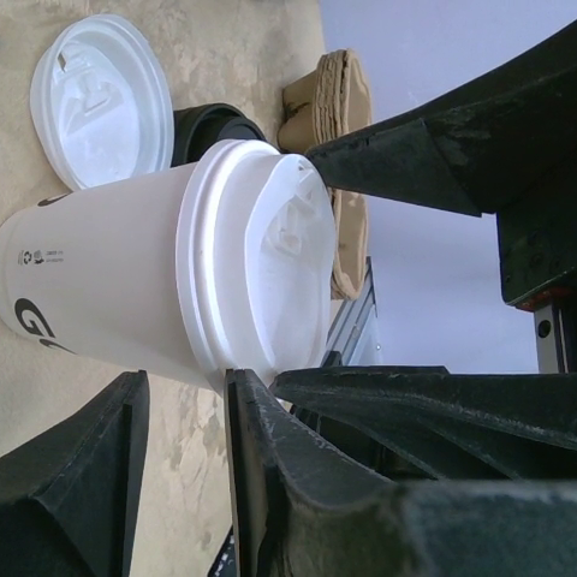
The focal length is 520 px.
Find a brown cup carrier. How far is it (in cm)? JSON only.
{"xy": [326, 101], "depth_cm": 42.4}
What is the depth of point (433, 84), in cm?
59.3
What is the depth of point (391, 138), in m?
0.17
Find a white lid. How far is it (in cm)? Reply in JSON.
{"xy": [100, 89], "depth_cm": 25.3}
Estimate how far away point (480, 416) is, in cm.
11.6
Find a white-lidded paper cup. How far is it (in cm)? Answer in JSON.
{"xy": [160, 271], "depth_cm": 15.2}
